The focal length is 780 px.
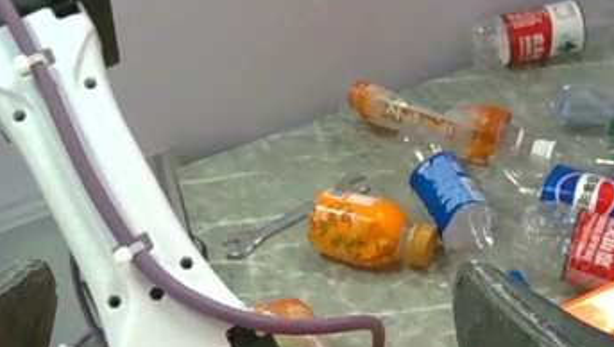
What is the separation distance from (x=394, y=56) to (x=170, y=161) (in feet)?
1.002

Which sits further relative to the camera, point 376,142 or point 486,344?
point 376,142

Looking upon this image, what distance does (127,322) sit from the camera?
32.8cm

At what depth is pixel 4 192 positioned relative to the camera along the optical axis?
91.5 centimetres

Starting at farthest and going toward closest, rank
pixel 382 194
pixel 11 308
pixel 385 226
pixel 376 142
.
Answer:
pixel 376 142 > pixel 382 194 > pixel 385 226 > pixel 11 308

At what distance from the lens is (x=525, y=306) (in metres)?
0.114

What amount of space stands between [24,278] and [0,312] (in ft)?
0.042

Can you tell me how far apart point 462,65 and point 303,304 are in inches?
17.07

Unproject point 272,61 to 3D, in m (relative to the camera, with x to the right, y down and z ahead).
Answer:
(-0.041, -0.132, 0.922)

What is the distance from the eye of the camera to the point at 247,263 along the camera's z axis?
796 mm

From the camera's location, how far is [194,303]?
12.98 inches

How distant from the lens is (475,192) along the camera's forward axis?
72.9 cm

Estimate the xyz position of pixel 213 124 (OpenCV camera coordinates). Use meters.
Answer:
(-0.114, -0.060, 0.946)

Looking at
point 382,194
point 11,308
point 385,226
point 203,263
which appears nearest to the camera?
point 11,308

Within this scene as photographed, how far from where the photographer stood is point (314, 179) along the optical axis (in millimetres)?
876

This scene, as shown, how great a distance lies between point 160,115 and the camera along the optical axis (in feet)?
3.011

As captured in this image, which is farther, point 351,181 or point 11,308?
point 351,181

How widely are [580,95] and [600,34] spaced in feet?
0.378

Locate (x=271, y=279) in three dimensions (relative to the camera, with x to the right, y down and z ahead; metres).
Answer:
(-0.036, 0.106, 0.772)

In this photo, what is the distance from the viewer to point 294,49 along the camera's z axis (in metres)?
0.920

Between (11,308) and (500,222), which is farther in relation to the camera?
(500,222)

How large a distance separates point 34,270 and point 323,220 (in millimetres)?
613

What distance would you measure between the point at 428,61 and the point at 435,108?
0.276 feet
